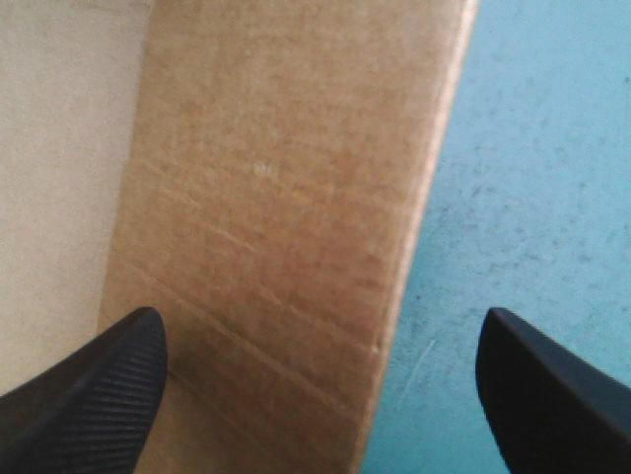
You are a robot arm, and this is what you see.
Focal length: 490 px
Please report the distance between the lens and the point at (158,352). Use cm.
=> 11.6 centimeters
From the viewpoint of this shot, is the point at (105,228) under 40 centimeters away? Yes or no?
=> yes
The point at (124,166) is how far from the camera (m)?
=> 0.191 meters
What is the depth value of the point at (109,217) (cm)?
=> 19.3 centimeters
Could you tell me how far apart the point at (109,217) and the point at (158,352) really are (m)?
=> 0.094 meters
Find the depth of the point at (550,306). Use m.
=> 0.194 meters
